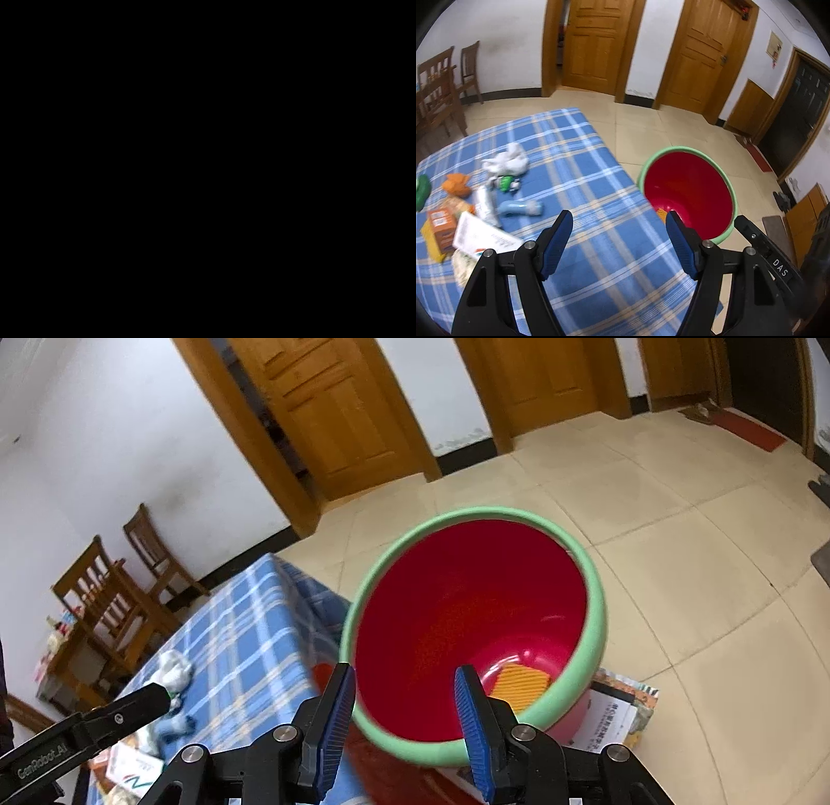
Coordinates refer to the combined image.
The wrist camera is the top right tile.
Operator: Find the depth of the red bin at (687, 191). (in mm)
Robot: 472
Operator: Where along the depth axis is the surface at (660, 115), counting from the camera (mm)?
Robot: 1696
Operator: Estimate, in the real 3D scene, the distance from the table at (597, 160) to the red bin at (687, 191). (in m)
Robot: 0.329
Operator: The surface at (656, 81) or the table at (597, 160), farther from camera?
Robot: surface at (656, 81)
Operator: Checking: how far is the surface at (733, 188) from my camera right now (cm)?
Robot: 113.3
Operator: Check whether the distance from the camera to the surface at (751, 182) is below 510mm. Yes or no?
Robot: no
